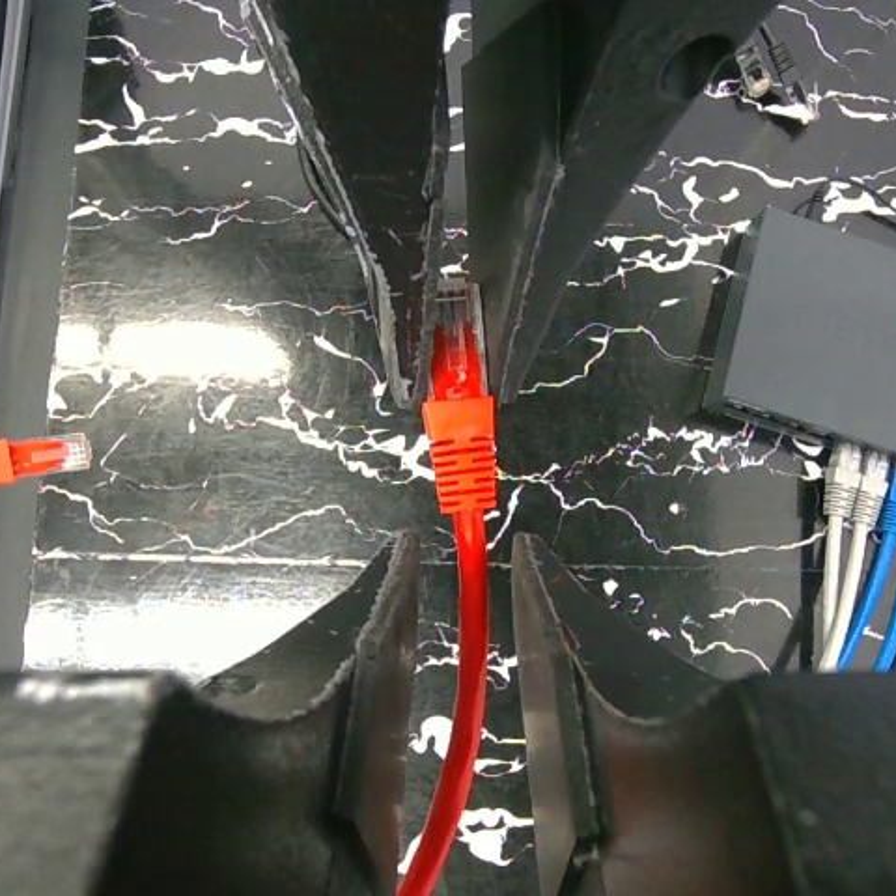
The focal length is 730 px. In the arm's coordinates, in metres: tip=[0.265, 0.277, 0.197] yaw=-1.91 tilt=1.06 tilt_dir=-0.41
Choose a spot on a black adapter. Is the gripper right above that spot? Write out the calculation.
Black adapter: at (865, 344)
Where the gripper would land: (463, 551)
Offset right in the image ≈ 0.209 m
Offset up in the image ≈ 0.107 m
Image right, in the arm's axes = (cos(yaw), sin(yaw)) = (cos(-1.91), sin(-1.91)) = (-0.333, -0.943)
Image up, in the arm's axes = (-sin(yaw), cos(yaw)) = (0.943, -0.333)
Move = offset right · image right + offset up · image up = 0.209 · (-0.333, -0.943) + 0.107 · (0.943, -0.333) = (0.031, -0.233) m
Target = tip + move = (0.265, 0.277) + (0.031, -0.233) = (0.296, 0.044) m
Length of the move = √(0.031² + (-0.233)²) = 0.235 m
Lined up (within 0.02 m)? 0.235 ≥ 0.02, so no
